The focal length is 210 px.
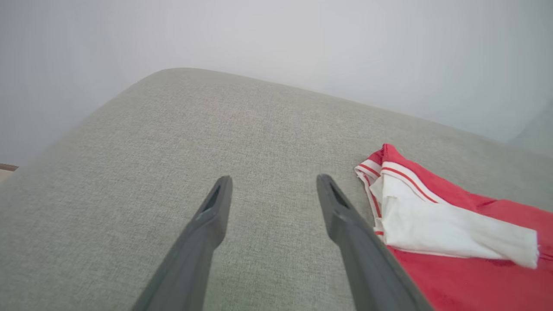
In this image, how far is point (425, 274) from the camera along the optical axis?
174 millimetres

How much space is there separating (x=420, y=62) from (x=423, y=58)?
0.035 ft

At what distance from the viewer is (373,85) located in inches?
22.98

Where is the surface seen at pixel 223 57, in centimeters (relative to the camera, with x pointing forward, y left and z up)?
(57.9, 14.0, 24.4)

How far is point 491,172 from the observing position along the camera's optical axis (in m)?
0.311

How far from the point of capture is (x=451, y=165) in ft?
0.996

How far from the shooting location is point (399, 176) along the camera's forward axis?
21.7cm

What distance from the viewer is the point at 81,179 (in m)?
0.213

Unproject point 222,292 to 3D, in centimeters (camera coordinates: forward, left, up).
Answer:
(15.8, 4.0, -11.1)

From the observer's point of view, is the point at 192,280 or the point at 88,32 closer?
the point at 192,280

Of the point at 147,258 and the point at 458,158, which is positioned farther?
the point at 458,158

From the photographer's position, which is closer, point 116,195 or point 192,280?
point 192,280

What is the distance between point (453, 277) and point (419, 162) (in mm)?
158

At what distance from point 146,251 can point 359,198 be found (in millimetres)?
208

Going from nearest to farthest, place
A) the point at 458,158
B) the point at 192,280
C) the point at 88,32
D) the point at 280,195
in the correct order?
the point at 192,280
the point at 280,195
the point at 458,158
the point at 88,32

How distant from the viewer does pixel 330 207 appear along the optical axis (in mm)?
83

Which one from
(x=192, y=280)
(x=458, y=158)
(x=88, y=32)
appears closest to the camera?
(x=192, y=280)

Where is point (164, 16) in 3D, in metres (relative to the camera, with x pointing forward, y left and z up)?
(0.529, 0.279, 0.331)

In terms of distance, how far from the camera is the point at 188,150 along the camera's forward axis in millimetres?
255

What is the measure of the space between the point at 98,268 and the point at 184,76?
0.366m

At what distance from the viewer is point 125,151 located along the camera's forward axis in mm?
247

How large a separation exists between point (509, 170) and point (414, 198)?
270 millimetres

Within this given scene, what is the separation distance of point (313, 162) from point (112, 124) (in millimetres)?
274
